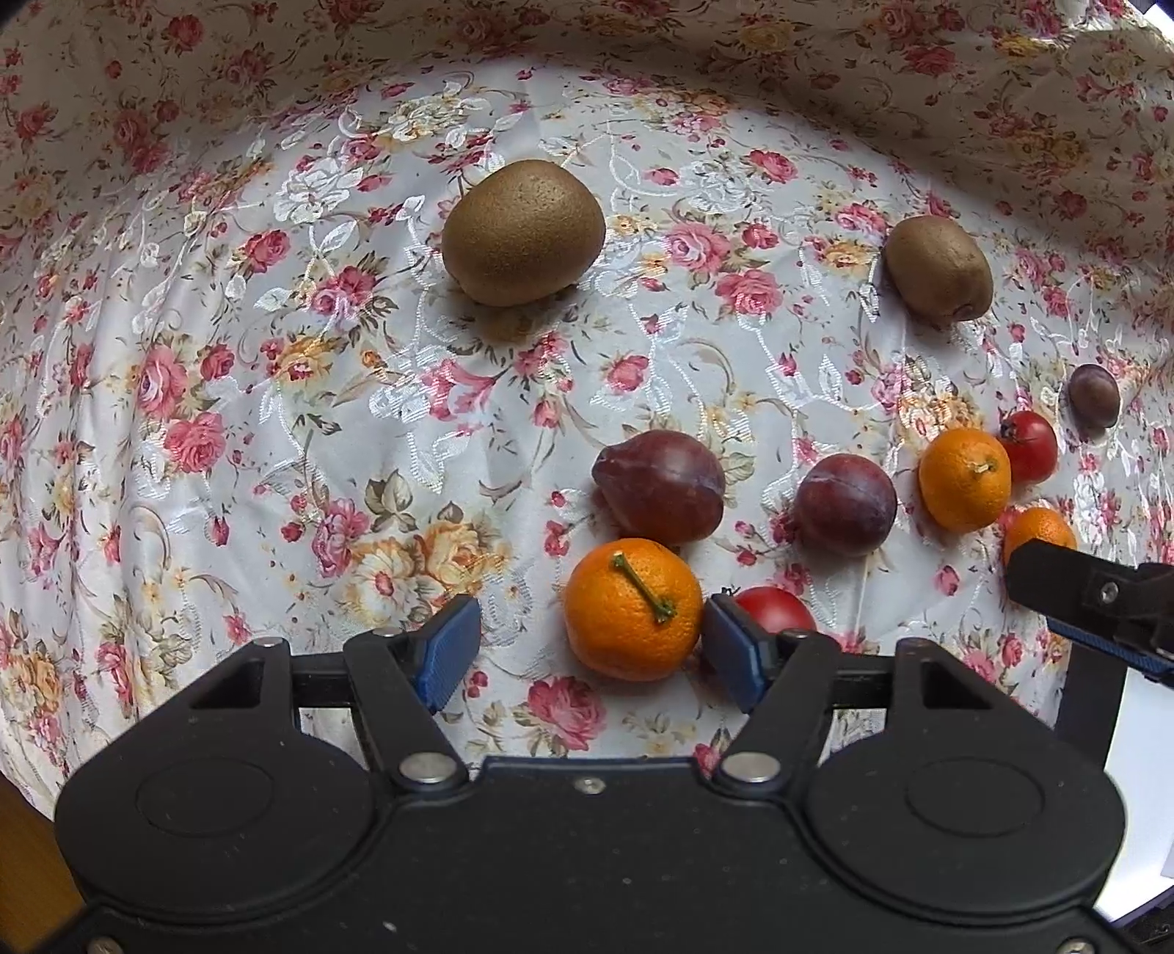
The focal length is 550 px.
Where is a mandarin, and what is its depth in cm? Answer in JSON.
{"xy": [629, 597], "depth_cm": 14.5}
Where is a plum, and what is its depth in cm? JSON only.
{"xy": [845, 505], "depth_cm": 16.5}
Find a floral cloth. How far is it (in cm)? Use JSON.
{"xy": [263, 422], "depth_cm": 17.4}
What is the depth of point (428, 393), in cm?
18.5
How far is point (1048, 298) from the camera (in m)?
0.244
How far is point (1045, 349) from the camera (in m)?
0.233
